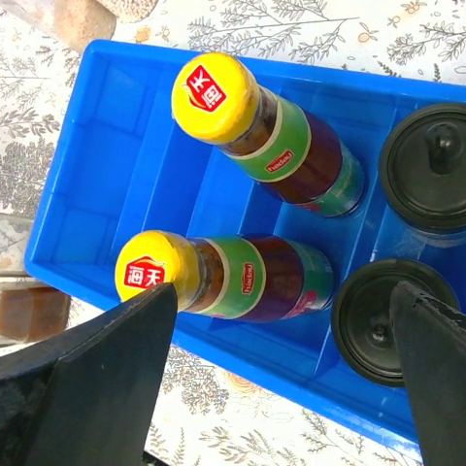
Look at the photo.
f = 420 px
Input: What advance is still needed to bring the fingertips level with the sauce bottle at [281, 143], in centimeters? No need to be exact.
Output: About 7 cm, forward only.
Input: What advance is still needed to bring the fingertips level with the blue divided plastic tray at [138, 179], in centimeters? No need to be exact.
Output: About 22 cm, forward only.
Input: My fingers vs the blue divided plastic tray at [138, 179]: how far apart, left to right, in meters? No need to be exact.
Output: For the blue divided plastic tray at [138, 179]: 0.14 m left.
